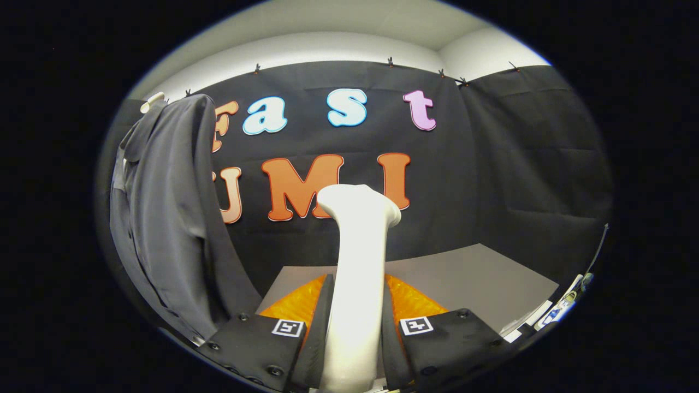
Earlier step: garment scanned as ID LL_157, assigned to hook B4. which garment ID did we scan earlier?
The scanned garment ID was LL_157.
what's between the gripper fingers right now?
a white object with a flared top
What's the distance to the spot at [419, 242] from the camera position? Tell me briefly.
37.2 inches from the camera.
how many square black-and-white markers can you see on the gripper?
There are two square markers on the gripper.
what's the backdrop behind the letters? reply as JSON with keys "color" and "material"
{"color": "black", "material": "fabric"}
